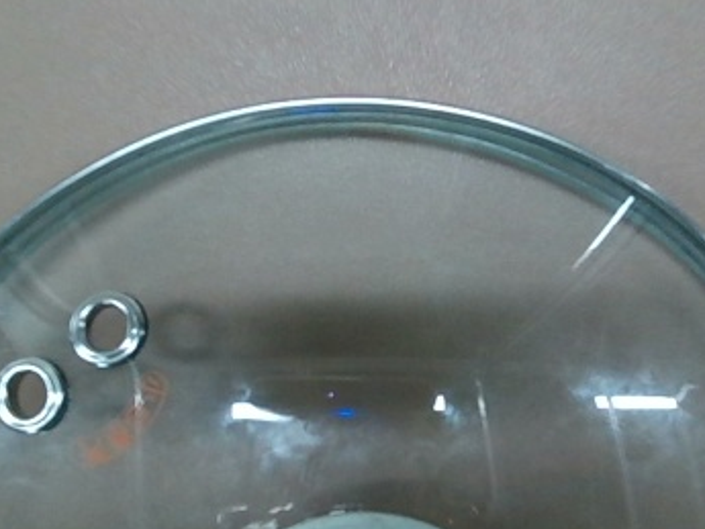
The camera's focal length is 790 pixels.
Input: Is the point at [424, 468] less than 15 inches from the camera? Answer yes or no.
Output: Yes.
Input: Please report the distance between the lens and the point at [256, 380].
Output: 7.5 inches.
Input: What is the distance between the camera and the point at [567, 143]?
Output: 7.2 inches.
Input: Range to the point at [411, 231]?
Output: 7.3 inches.
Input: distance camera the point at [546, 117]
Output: 7.4 inches.
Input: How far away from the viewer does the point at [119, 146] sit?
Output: 7.6 inches.
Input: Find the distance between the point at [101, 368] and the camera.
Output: 7.4 inches.
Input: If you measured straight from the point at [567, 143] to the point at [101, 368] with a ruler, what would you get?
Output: 4.8 inches.
